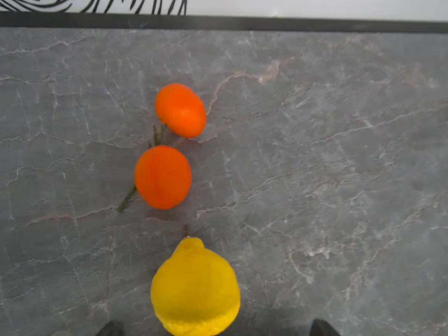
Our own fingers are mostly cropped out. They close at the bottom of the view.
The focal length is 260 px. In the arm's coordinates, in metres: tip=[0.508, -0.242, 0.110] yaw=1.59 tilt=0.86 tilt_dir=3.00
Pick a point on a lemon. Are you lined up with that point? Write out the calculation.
Lemon: at (196, 298)
Going straight down, the gripper lands at: (201, 315)
Error right in the image ≈ -0.004 m
Error up in the image ≈ 0.008 m
Image right, in the arm's axes = (cos(yaw), sin(yaw)) = (cos(1.59), sin(1.59)) = (-0.019, 1.000)
Image up, in the arm's axes = (-sin(yaw), cos(yaw)) = (-1.000, -0.019)
Move = error right · image right + error up · image up = -0.004 · (-0.019, 1.000) + 0.008 · (-1.000, -0.019) = (-0.008, -0.004) m
Target = tip + move = (0.508, -0.242) + (-0.008, -0.004) = (0.500, -0.246) m
Distance to move = √((-0.008)² + (-0.004)²) = 0.009 m
Lined up (within 0.02 m)? 0.009 < 0.02, so yes
